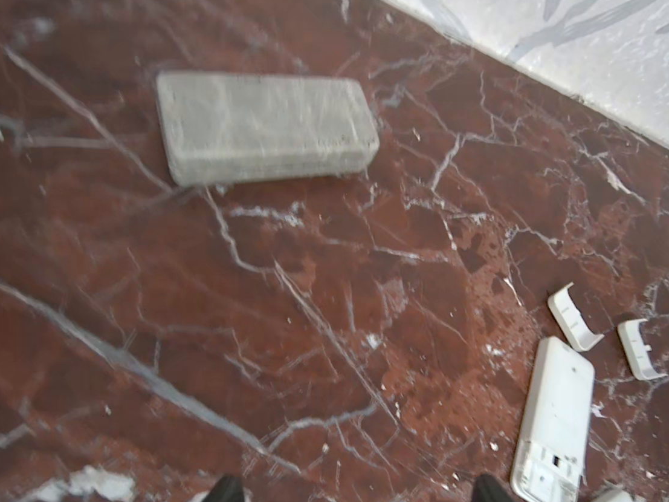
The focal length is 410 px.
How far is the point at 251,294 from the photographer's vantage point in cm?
29.0

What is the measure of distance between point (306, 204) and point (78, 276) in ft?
0.530

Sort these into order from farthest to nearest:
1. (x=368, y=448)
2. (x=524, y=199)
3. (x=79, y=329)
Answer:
(x=524, y=199)
(x=368, y=448)
(x=79, y=329)

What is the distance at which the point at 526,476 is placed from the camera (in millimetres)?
295

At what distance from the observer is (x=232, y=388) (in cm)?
26.4

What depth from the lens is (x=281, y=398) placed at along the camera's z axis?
27.1 cm

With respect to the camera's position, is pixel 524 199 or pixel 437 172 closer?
pixel 437 172

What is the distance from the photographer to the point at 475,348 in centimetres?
33.5

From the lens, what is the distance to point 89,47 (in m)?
0.321

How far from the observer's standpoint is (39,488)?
21.7 cm

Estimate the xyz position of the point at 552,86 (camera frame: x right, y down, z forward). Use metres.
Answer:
(0.305, -0.213, 0.557)

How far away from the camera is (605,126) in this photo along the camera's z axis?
0.526 meters

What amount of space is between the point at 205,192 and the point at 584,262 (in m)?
0.382

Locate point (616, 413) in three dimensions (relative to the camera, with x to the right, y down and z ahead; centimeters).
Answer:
(26.4, 14.2, 35.9)

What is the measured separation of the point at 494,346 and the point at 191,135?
0.284 metres

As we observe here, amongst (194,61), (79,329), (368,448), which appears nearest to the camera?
(79,329)

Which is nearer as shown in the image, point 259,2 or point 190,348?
point 190,348

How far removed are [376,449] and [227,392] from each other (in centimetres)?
10.9

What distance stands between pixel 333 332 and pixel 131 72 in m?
0.240

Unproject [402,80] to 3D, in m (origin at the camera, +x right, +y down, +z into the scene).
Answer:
(0.072, -0.165, 0.426)

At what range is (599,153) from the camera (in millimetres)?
500

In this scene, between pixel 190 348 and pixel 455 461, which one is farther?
pixel 455 461

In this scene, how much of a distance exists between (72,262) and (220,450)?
0.142m
